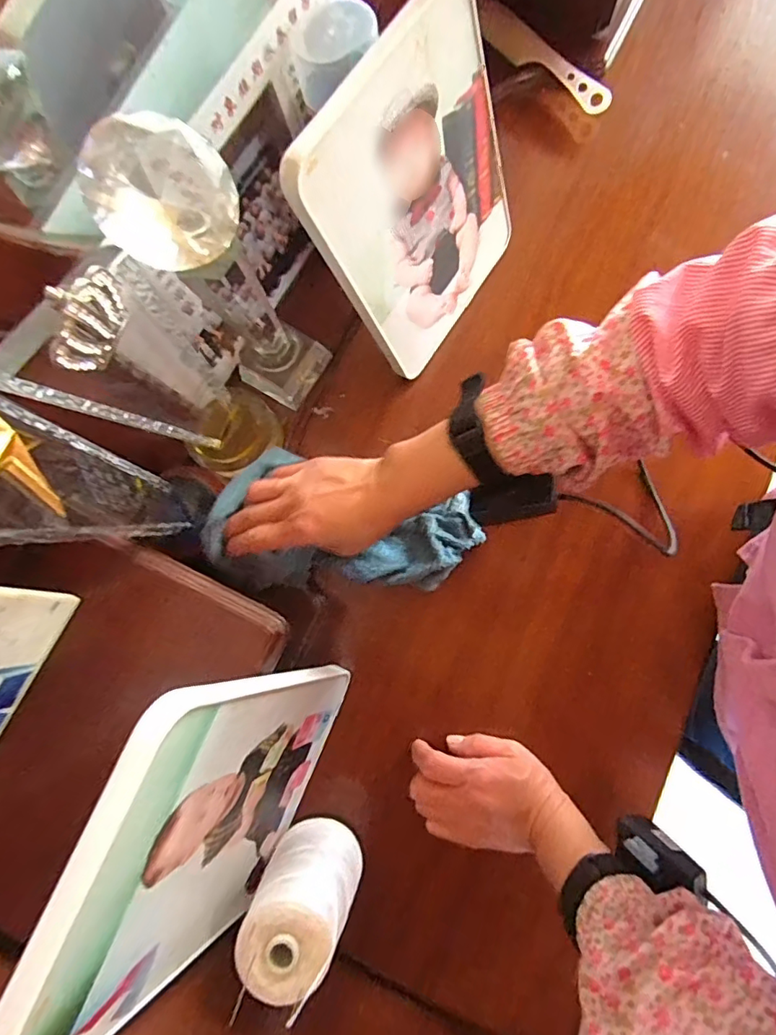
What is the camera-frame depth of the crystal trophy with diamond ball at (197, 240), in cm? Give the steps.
Edges: (94, 127), (327, 365)
Physical size parallel to the image plane ≈ 25.3 cm
Size in the image = √((327 − 94)² + (365 − 127)²) = 333 px
Focal length ≈ 530 px
Distance = focal length × physical size ÷ size in the image = 530 × 25.3 ÷ 333 = 40.3 cm
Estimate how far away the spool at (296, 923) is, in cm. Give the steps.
Edges: (309, 818), (232, 1024)
Physical size parallel to the image plane ≈ 16.2 cm
Size in the image = √((309 − 232)² + (1024 − 818)²) = 220 px
Distance = focal length × physical size ÷ size in the image = 530 × 16.2 ÷ 220 = 39.0 cm
